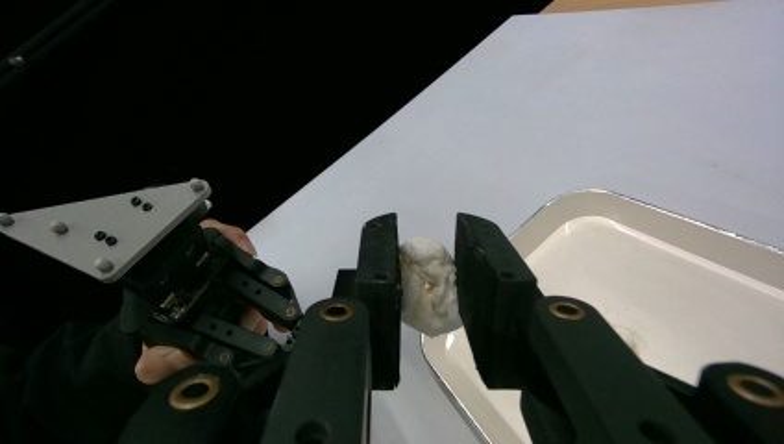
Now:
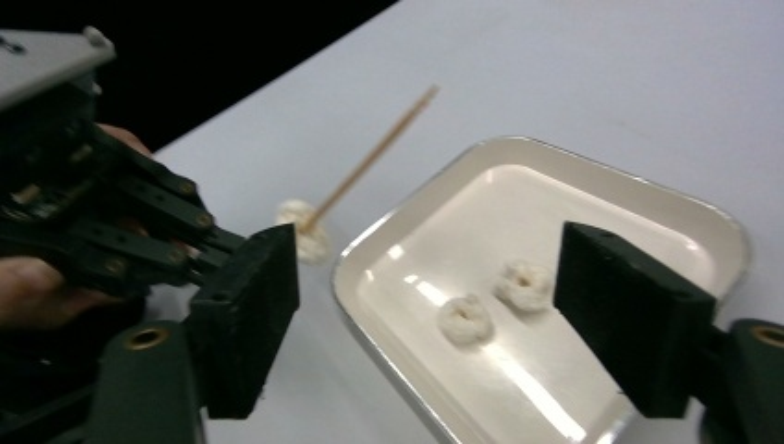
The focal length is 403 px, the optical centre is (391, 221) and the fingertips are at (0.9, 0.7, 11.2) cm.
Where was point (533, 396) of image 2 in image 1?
out of view
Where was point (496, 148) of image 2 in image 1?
[573, 201]
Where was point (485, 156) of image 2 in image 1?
[562, 209]
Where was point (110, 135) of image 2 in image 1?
[222, 236]
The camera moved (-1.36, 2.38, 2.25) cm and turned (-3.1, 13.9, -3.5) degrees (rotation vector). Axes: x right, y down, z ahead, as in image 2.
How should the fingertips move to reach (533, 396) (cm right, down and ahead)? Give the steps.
Same point in image 1: out of view, so can't triangulate
Depth ≈ 16.2 cm
Right of the camera = (x − centre x) × depth ÷ focal length = (533 − 391) × 16.2 ÷ 403 = 5.7 cm
Down from the camera = (y − centre y) × depth ÷ focal length = (396 − 221) × 16.2 ÷ 403 = 7.0 cm
From the fingertips = (right, down, depth) − fingertips = (5.7, 7.0, 16.2) − (0.9, 0.7, 11.2) = (4.8, 6.3, 5.0) cm
Between the fingers? no
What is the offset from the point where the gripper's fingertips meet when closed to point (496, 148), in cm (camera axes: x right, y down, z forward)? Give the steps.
Same point in image 1: (573, 201)
Lens distortion: small
Corrected for the turn = (573, 201) rotated by (3.1, -13.9, 3.5) degrees = (467, 189)
Shift in y = 189 − 148 = 41 px
Pixels from centre = 189 − 221 = -32 px
Depth = (focal length × move down − pixels from centre × move ahead) ÷ shift = (403 × 2.38 − (-32) × 2.25) ÷ 41 = (959.14 − (-72)) ÷ 41 = 1031.14 ÷ 41 = 25.1 cm
Right of the camera = (x − centre x) × depth ÷ focal length = (496 − 391) × 25.1 ÷ 403 = 6.5 cm
Down from the camera = (y − centre y) × depth ÷ focal length = (148 − 221) × 25.1 ÷ 403 = -4.5 cm
From the fingertips = (right, down, depth) − fingertips = (6.5, -4.5, 25.1) − (0.9, 0.7, 11.2) = (5.6, -5.2, 13.9) cm
Between the fingers? no
